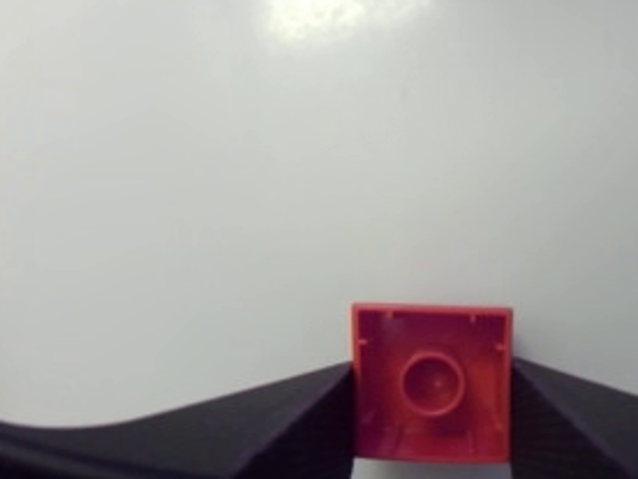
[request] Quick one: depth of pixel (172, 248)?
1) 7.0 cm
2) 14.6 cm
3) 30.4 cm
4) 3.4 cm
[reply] 2
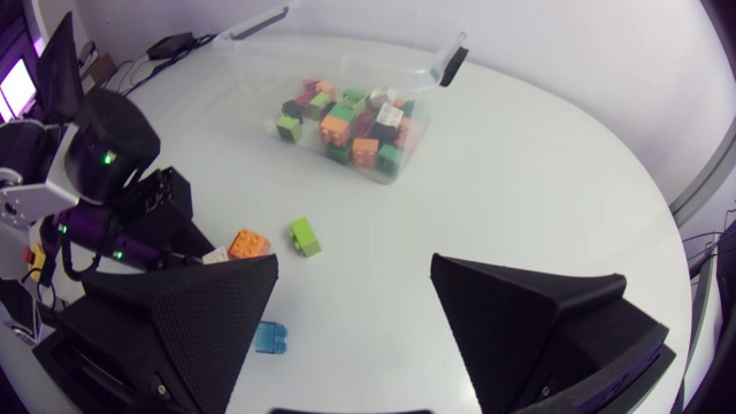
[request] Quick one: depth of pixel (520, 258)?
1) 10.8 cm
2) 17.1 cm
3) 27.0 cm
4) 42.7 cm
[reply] 3
